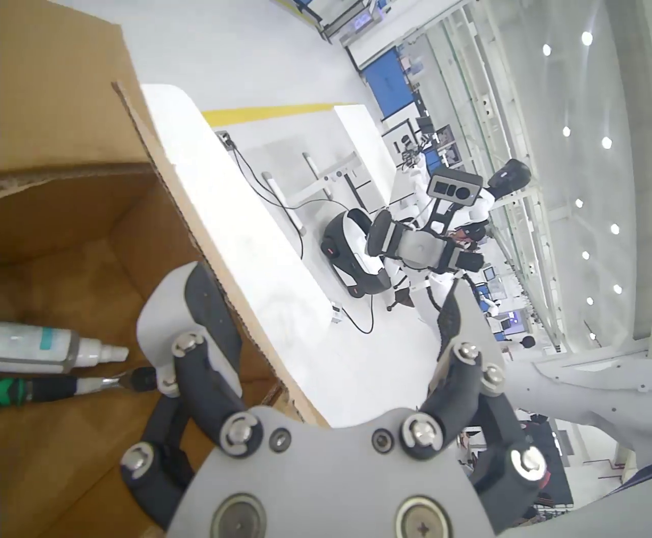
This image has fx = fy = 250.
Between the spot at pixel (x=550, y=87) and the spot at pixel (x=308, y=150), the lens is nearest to the spot at pixel (x=308, y=150).
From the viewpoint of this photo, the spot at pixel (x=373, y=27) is 5.57 m away.
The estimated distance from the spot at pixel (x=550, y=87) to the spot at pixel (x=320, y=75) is 6.44 m.
